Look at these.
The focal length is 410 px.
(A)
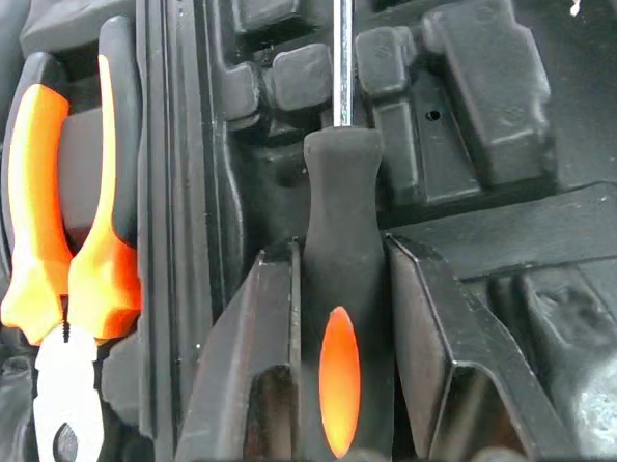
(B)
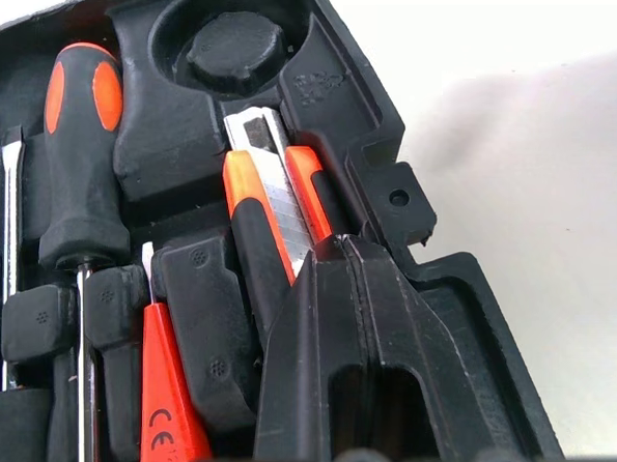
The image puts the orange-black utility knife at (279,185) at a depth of 12 centimeters.
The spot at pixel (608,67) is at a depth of 15 centimeters.
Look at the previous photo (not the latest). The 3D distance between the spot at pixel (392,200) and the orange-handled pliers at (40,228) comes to 10 centimeters.
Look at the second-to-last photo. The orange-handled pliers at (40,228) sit 12 centimeters from the camera.
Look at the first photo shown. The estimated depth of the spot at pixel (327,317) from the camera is 8 centimeters.
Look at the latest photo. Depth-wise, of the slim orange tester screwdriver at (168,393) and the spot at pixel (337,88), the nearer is the slim orange tester screwdriver at (168,393).
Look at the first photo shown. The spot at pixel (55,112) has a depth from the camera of 14 centimeters.
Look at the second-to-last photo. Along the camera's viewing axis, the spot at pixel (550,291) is 9 centimeters out.
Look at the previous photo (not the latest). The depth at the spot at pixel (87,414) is 10 centimeters.
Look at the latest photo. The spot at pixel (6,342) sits 11 centimeters from the camera.
